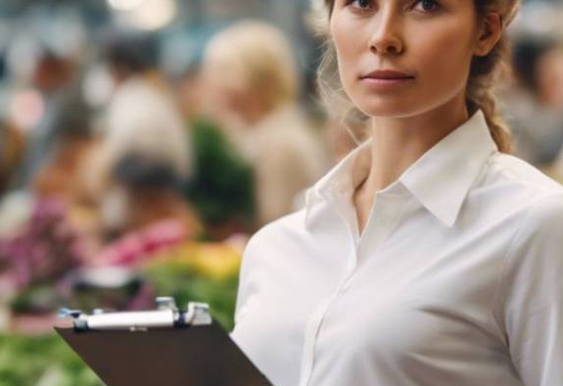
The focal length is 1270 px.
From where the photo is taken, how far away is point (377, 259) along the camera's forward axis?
5.54 feet

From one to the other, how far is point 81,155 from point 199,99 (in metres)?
2.15

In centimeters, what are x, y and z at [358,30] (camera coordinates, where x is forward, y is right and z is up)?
(166, 10, 21)

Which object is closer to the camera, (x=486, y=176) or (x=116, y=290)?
(x=486, y=176)

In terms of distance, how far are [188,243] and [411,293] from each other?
3.87 metres

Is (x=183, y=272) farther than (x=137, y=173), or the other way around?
(x=137, y=173)

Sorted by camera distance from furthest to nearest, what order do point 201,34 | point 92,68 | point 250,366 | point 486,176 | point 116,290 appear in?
point 201,34 → point 92,68 → point 116,290 → point 486,176 → point 250,366

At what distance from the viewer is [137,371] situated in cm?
151

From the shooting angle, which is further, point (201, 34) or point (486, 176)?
point (201, 34)

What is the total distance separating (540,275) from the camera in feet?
5.04

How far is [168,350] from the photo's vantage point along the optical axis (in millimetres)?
1455

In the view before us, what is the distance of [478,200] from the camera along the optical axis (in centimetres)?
165

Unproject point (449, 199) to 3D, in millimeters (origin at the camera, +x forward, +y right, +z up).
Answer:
(1647, 219, -8)

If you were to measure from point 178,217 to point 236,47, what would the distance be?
3.07 ft

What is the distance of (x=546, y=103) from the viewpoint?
762cm

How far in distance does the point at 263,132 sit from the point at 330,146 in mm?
1152

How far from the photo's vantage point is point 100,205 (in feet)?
22.3

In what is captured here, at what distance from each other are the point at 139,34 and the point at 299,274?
5.62 meters

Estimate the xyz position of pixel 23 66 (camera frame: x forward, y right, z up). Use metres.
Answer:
(13.48, -2.72, 1.34)

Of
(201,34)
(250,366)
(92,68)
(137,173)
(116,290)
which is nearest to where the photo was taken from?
(250,366)

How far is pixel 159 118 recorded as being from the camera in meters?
6.24

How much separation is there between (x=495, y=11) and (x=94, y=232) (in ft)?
15.8

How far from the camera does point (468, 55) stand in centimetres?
170
